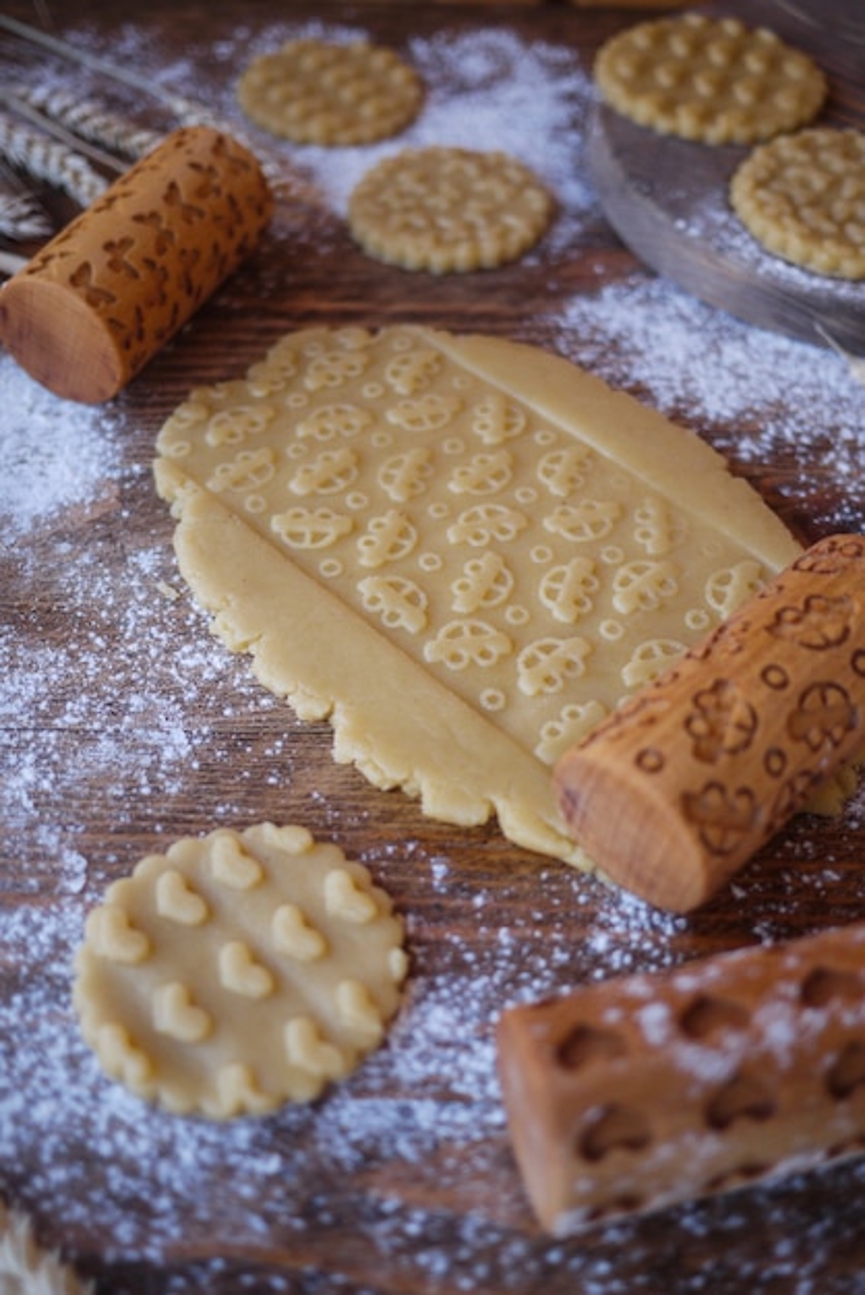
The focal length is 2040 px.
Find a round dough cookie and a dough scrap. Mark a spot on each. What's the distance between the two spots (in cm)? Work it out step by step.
Round dough cookie: pixel (241, 973), depth ≈ 41.9 cm
Dough scrap: pixel (454, 551), depth ≈ 49.2 cm
Difference across the image ≈ 10.1 cm
Depth difference = 49.2 − 41.9 = 7.3 cm
Straight-line distance = √(difference across the image² + depth difference²) = √(10.1² + 7.3²) = 12.5 cm
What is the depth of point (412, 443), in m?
0.518
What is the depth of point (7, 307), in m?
0.515
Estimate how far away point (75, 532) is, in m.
0.505
